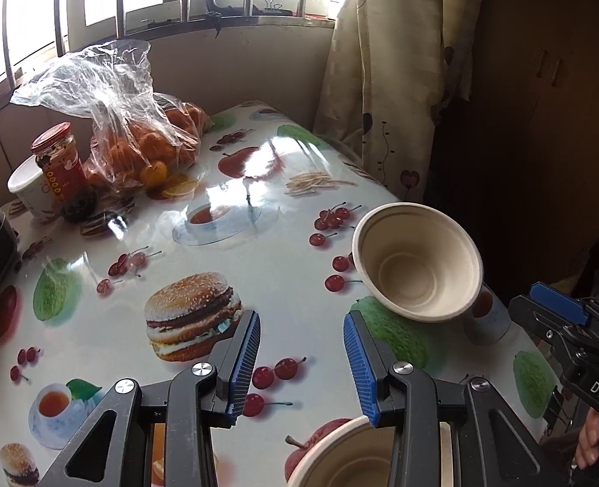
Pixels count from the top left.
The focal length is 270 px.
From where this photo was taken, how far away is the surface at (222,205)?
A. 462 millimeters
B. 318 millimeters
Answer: B
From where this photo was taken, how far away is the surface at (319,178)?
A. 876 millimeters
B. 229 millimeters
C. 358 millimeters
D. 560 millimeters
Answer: C
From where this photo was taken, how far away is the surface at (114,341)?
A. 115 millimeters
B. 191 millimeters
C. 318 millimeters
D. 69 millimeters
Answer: B
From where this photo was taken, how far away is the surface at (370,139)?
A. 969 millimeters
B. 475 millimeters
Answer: B
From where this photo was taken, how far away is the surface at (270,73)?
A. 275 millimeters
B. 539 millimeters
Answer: B
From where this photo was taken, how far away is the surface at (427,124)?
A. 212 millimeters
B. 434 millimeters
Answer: B
